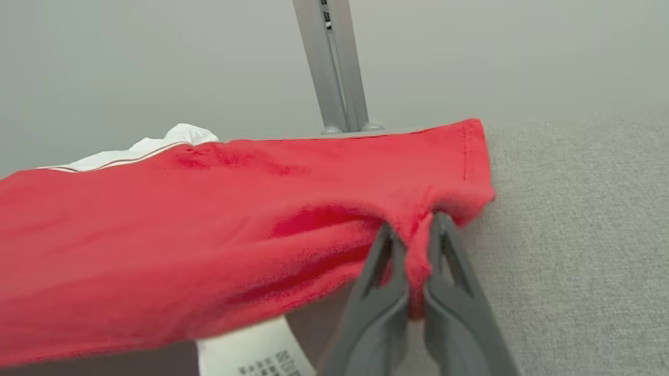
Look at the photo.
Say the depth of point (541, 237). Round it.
~10 in

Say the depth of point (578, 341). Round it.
~8 in

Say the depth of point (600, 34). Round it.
~24 in

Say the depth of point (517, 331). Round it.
~8 in

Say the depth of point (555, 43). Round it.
~25 in

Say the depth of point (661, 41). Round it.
~23 in

